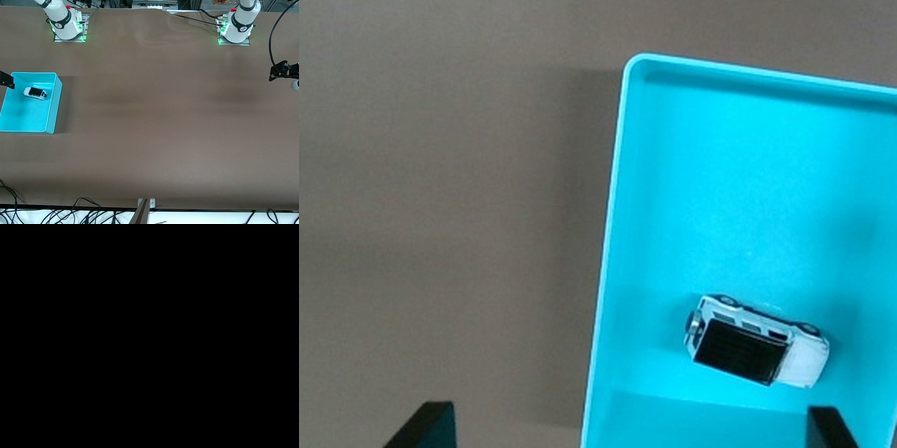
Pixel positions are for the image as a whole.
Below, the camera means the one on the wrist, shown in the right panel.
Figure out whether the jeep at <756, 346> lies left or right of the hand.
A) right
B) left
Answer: A)
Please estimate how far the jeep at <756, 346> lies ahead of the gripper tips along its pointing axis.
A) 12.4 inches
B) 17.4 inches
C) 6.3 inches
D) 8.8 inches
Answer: A)
